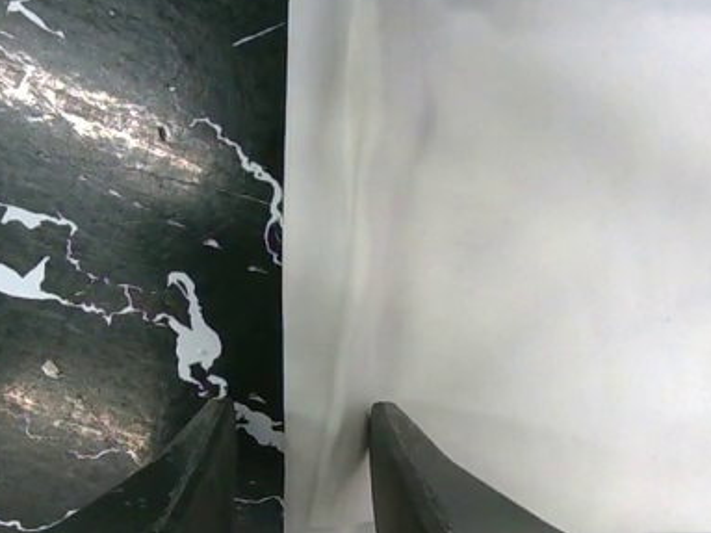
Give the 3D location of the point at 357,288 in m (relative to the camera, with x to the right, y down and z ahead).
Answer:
(0.000, 0.005, 0.147)

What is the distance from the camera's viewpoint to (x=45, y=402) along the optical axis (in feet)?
0.472

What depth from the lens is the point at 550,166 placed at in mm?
147

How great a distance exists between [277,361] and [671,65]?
9.6 cm

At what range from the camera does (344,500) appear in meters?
0.155

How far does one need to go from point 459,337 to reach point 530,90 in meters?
0.050

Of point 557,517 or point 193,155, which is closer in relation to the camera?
point 193,155

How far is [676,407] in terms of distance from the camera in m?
0.160

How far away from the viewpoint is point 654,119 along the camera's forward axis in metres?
0.147

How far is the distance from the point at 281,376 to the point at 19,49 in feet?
0.260

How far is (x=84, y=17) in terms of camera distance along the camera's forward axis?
0.132 metres

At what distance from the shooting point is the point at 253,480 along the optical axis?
0.501ft

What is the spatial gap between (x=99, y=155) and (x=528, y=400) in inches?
3.95

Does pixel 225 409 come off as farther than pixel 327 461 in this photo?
No

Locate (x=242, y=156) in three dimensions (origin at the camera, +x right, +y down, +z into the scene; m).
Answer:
(-0.022, -0.021, 0.141)

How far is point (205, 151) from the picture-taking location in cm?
13.9

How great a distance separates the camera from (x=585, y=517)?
162 millimetres

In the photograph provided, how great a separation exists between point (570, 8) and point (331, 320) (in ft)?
0.244

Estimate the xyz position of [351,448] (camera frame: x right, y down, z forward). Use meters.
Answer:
(-0.001, 0.039, 0.153)

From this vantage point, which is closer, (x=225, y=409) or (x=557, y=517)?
(x=225, y=409)
